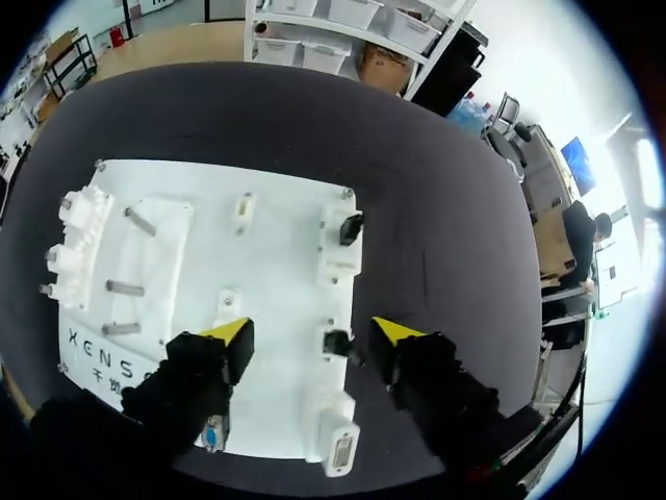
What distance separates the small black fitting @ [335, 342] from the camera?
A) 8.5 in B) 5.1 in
B
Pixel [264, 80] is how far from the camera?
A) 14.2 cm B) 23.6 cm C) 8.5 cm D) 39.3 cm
B
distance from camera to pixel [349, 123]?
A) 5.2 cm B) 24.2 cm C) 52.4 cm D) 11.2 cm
B
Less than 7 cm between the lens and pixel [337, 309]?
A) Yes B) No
B
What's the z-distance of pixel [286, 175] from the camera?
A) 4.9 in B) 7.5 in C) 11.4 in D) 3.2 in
B
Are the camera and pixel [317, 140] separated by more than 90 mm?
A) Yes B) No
A
